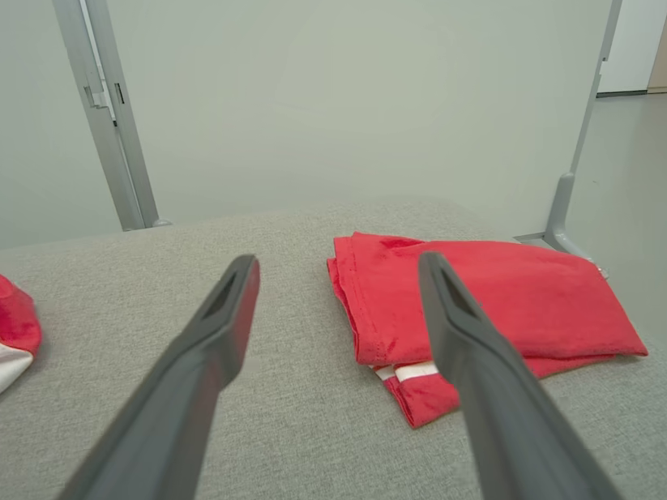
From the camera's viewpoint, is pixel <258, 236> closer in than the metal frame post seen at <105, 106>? Yes.
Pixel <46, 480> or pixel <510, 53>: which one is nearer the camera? pixel <46, 480>
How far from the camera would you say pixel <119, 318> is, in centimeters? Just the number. 31.9
